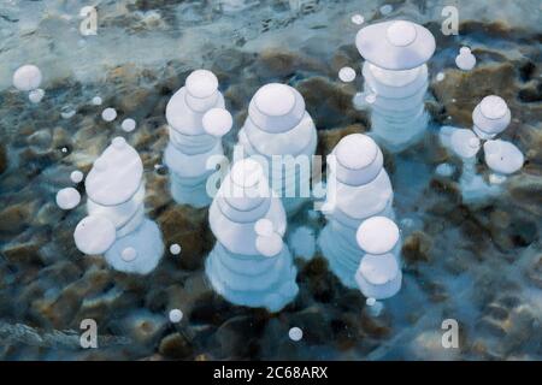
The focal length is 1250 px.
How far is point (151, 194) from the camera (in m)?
3.260
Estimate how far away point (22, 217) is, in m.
3.276
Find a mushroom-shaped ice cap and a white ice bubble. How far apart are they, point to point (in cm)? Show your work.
Mushroom-shaped ice cap: at (395, 45), depth ≈ 297.5 cm
White ice bubble: at (94, 235), depth ≈ 287.9 cm
Gap across the image ≈ 83.6 cm
Depth gap = 297.5 − 287.9 = 9.6 cm
Distance = √(gap across the image² + depth gap²) = √(83.6² + 9.6²) = 84.1 cm
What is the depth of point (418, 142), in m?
3.322
